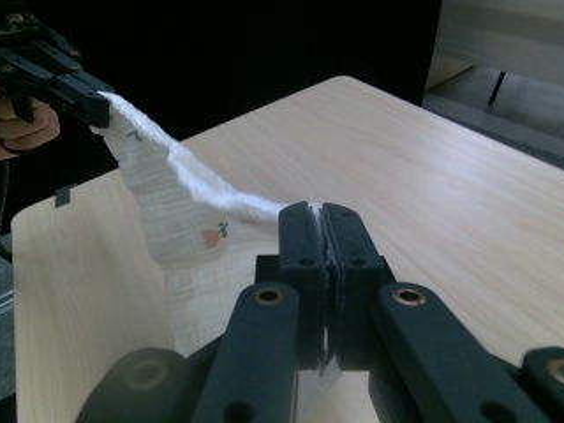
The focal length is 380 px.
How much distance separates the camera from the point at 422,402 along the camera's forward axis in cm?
5.1

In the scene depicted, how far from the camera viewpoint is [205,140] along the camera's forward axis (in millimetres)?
619

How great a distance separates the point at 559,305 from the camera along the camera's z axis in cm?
31.9

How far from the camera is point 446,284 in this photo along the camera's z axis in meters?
0.350

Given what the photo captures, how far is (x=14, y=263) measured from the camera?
1.539 feet

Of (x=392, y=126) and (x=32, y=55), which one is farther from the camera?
(x=392, y=126)

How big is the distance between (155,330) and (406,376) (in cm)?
34.8

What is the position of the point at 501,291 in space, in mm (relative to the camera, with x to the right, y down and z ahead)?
(194, 71, 337)

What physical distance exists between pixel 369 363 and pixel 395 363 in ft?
0.055

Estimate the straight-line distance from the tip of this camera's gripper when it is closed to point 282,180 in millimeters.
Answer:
395

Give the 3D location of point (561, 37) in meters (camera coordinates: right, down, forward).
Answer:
(0.918, -0.571, 1.250)

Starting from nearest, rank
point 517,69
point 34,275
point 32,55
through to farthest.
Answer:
point 32,55
point 34,275
point 517,69

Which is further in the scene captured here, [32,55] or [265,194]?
[265,194]

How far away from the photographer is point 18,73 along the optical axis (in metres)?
0.262

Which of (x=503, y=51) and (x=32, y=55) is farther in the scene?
(x=503, y=51)

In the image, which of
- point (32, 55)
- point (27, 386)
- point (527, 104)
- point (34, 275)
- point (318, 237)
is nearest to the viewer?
point (318, 237)

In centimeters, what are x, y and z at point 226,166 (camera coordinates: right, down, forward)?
(-8.0, -6.5, 55.3)

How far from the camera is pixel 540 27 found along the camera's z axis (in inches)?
50.31

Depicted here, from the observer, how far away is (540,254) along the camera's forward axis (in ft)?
1.179

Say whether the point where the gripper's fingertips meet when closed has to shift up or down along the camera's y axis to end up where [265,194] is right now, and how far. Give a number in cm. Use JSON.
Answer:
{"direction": "up", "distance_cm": 2.8}

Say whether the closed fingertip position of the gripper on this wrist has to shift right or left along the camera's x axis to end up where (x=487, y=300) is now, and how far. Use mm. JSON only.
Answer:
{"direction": "right", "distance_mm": 170}

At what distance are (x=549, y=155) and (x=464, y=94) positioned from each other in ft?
1.876

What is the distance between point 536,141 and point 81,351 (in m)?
1.715

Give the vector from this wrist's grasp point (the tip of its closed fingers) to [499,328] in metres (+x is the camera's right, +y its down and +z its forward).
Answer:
(0.170, 0.090, 0.200)

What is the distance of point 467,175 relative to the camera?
0.456 m

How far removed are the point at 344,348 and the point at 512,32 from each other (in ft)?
5.401

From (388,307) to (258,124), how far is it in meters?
0.588
